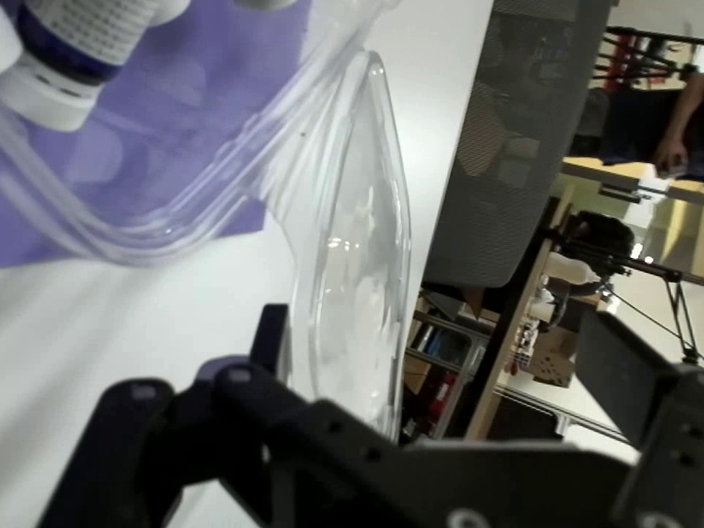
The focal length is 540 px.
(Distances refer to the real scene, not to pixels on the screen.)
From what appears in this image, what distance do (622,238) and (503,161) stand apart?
1.513 metres

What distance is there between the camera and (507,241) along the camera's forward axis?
0.683 metres

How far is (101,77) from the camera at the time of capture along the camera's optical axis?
12.3cm

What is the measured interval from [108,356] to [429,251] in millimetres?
492

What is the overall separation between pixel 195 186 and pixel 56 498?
14.7 centimetres

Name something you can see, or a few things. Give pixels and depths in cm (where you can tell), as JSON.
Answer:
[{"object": "container", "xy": [158, 238], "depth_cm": 20.1}, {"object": "clear lid", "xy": [355, 278]}]

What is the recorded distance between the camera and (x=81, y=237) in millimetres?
168

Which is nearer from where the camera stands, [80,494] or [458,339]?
[80,494]

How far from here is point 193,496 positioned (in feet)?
0.938

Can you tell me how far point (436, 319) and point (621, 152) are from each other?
59.17 inches

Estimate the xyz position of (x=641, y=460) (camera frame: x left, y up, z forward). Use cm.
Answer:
(-4.5, -3.1, 8.6)

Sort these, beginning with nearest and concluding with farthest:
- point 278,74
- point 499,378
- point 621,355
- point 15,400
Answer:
point 621,355 → point 15,400 → point 278,74 → point 499,378

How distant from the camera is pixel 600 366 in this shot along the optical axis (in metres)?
0.149

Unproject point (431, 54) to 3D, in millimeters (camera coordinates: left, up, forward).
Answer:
(-60, 160, 413)

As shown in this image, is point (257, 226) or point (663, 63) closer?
point (257, 226)

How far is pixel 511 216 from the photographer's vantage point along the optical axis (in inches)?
26.50

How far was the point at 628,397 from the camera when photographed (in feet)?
0.444

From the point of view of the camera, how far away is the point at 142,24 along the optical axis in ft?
0.395
